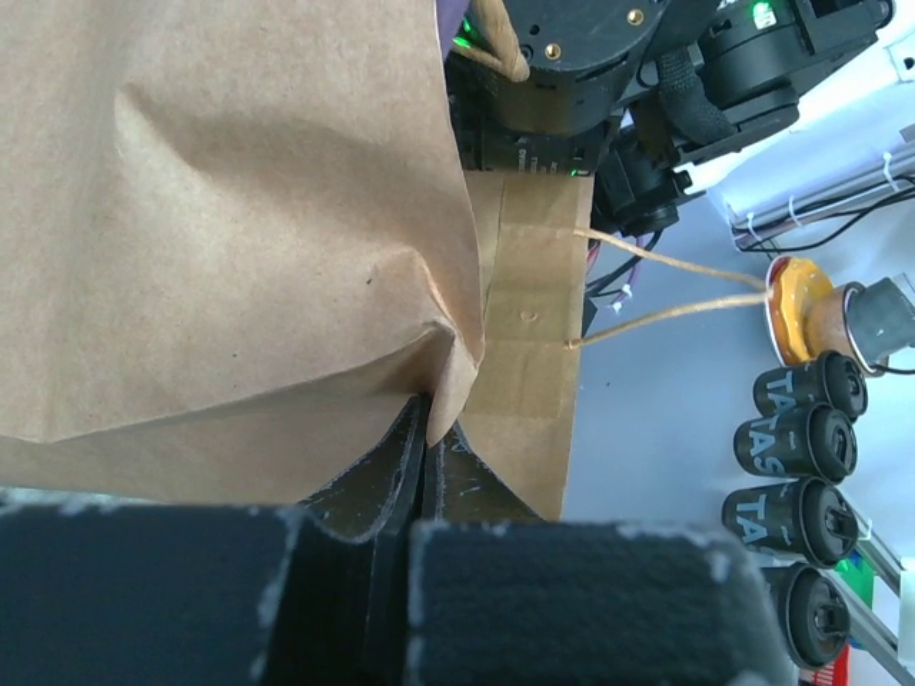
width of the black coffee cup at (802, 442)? 8 cm wide.
